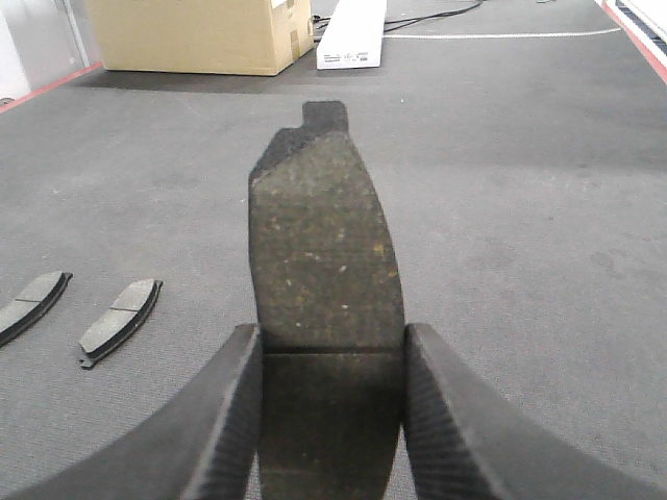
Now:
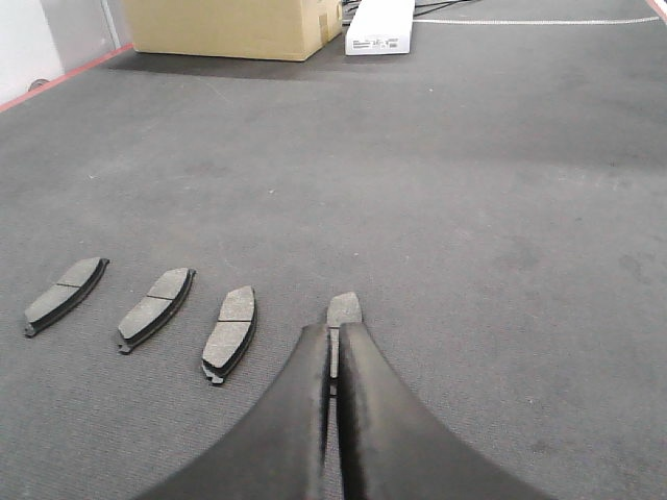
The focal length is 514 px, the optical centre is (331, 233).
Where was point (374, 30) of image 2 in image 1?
[343, 47]
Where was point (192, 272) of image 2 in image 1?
[158, 283]
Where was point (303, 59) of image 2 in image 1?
[275, 74]
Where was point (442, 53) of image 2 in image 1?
[412, 66]
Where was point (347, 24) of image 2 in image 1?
[318, 40]
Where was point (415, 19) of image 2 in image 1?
[385, 34]
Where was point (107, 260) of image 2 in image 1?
[70, 274]
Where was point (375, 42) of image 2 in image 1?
[346, 56]
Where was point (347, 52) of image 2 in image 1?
[318, 66]
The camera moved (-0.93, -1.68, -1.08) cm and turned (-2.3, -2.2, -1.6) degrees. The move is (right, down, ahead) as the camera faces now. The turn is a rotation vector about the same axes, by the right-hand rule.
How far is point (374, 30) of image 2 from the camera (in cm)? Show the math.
Match in image 1: (343, 47)
Lens distortion: small
Without the rotation = (343, 47) rotated by (2.3, 2.2, 1.6) degrees = (369, 24)
Shift in y = 24 - 30 = -6 px, too small to triangulate
Estimated depth ~ 113.3 cm
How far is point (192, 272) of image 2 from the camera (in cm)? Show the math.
Match in image 1: (158, 283)
Lens distortion: small
Without the rotation = (158, 283) rotated by (2.3, 2.2, 1.6) degrees = (179, 257)
Shift in y = 257 - 272 = -15 px
Pixels from centre = 257 - 233 = 24 px
Depth = (focal length * move down - pixels from centre * move ahead) / shift = (514 * (-1.68) - 24 * (-1.08)) / (-15) = (-863.52 - (-25.92)) / (-15) = -837.6 / (-15) = 55.8 cm
